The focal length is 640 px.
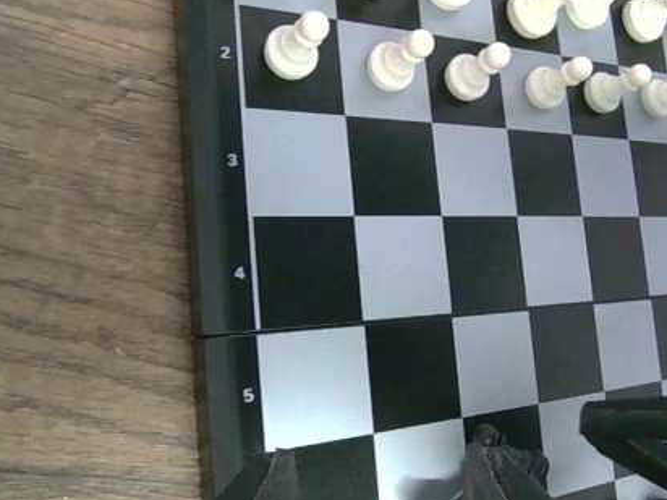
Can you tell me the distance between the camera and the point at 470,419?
19.9cm

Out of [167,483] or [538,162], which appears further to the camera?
[538,162]

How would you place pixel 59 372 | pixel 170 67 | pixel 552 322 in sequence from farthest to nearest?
1. pixel 552 322
2. pixel 170 67
3. pixel 59 372

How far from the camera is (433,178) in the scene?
0.678 feet

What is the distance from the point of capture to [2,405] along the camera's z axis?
16.4cm

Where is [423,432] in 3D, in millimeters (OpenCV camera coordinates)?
(28, 56, 191)

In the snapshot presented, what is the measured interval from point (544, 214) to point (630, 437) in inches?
3.20

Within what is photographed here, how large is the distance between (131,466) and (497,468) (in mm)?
124

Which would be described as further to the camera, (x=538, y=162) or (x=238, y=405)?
(x=538, y=162)

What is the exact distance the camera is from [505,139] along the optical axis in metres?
0.222

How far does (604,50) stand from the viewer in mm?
250

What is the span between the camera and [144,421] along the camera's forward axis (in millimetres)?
176

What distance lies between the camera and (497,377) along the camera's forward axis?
20.5cm

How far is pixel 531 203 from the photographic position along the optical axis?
0.729 feet

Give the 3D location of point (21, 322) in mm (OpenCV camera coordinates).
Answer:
(-80, 19, 168)

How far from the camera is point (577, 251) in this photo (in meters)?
0.228

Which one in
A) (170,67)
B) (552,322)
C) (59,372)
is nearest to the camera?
(59,372)

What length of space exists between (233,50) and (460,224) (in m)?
0.089

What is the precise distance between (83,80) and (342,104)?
0.244ft

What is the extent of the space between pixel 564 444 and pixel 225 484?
0.384 feet

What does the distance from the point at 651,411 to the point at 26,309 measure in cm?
17.3

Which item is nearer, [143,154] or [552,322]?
[143,154]

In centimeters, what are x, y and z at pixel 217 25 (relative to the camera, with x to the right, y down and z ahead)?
(-3.3, -6.5, 18.5)
